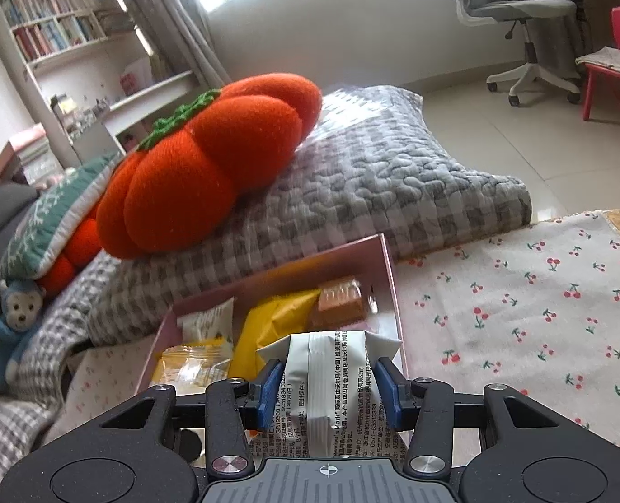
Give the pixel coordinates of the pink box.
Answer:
(386, 267)

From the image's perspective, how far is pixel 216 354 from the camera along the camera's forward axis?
26.2 centimetres

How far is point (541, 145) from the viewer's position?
0.956 m

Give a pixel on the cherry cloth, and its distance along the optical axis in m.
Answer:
(555,316), 0.201 m

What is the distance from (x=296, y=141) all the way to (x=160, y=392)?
1.132 feet

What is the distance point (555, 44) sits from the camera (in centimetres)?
117.9

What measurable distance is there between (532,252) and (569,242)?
42 millimetres

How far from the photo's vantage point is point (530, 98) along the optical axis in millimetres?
1279

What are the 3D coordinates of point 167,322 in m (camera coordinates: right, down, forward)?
(-0.162, 0.077, 0.352)

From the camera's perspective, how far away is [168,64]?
6.068 feet

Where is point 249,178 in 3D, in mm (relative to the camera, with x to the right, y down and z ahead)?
(-66, -80, 359)

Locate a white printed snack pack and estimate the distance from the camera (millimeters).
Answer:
(327, 379), 115 millimeters

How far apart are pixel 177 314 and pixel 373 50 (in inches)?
78.24

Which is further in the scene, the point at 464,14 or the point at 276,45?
the point at 276,45

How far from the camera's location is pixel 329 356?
12.0cm

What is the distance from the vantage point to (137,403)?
2.98 inches

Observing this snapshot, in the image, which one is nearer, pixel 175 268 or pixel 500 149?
pixel 175 268

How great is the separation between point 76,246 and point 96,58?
166.9 centimetres

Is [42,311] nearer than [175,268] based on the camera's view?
No

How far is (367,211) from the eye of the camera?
0.328 m
